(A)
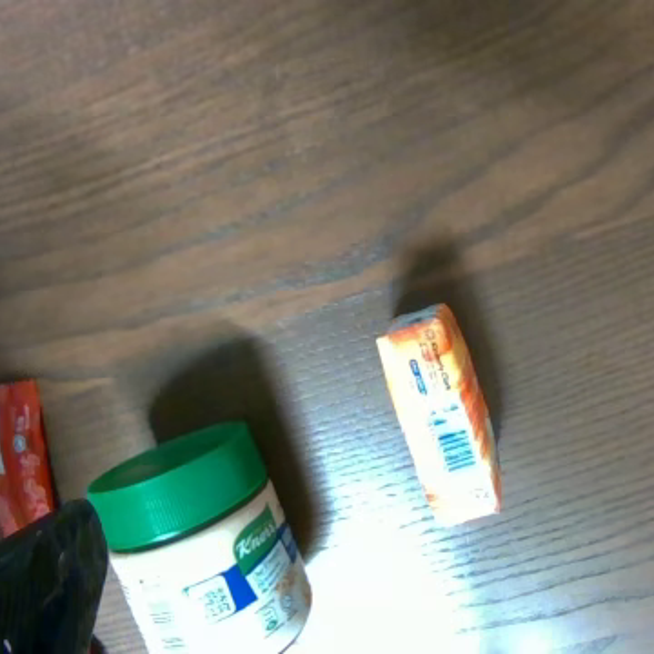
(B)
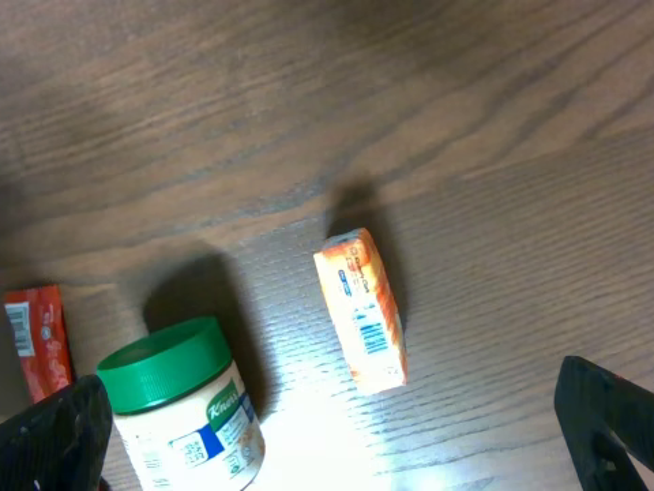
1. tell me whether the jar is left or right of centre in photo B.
left
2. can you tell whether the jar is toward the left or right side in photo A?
left
